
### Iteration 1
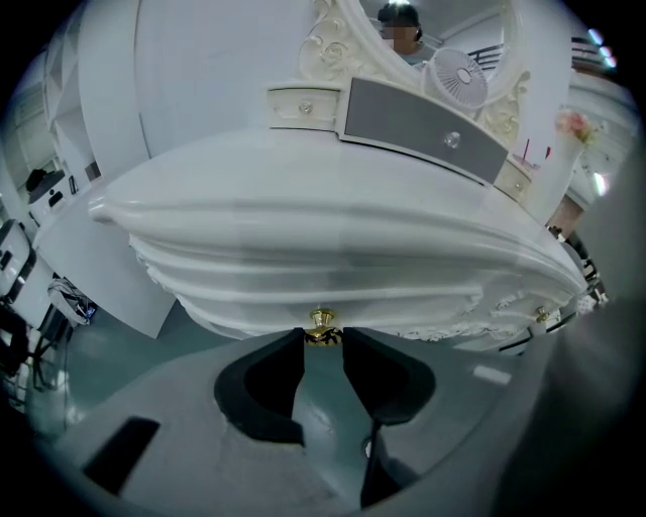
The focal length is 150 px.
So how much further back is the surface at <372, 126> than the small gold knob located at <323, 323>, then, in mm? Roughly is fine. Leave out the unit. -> 21
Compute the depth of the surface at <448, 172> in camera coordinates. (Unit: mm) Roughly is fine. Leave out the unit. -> 141
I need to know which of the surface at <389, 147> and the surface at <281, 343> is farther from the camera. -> surface at <389, 147>

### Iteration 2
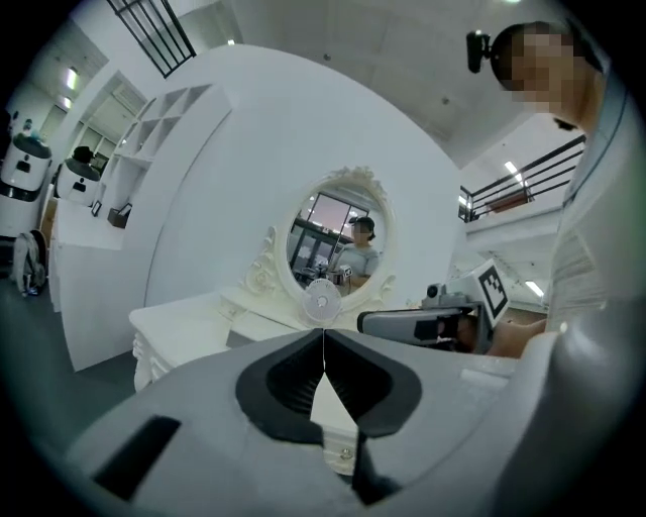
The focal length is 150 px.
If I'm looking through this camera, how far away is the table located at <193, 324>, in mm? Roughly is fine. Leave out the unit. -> 379
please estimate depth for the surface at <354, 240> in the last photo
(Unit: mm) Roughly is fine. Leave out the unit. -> 723
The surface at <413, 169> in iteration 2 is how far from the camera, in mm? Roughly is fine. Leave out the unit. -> 739
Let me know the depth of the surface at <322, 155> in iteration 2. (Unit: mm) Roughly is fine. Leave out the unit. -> 721
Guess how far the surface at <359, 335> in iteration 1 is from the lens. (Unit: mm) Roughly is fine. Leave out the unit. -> 79
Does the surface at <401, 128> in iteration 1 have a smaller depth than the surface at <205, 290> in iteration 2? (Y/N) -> Y
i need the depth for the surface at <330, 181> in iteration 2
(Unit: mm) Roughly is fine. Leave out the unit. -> 681
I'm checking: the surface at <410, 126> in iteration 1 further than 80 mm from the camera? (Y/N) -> Y
